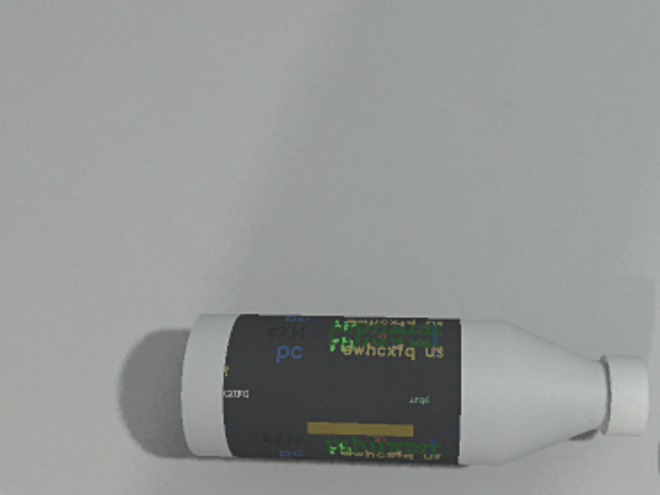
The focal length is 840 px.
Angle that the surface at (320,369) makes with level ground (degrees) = 5 degrees
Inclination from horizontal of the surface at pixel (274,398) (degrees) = 26 degrees
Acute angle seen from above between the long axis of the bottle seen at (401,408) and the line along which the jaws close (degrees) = 0 degrees
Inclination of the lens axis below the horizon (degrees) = 62 degrees
